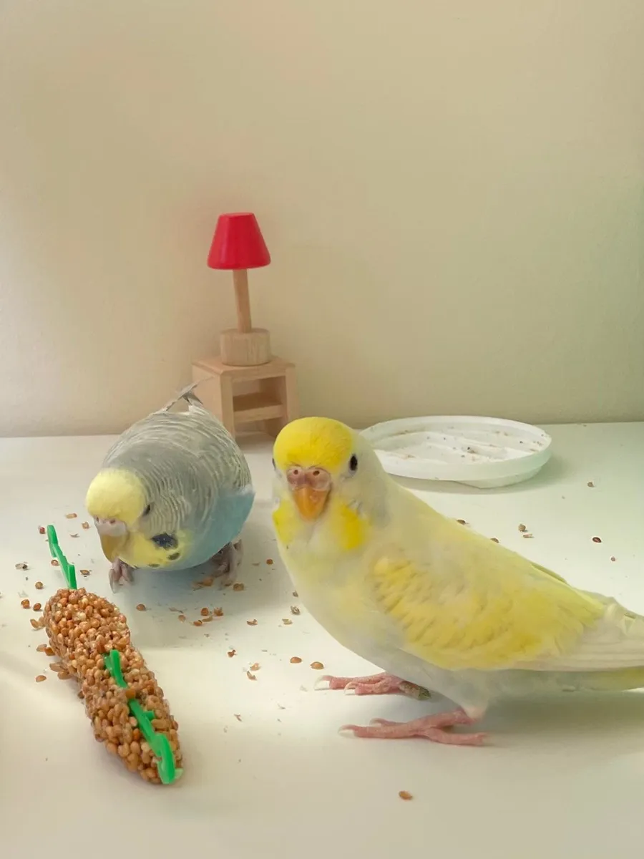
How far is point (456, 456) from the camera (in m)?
0.361
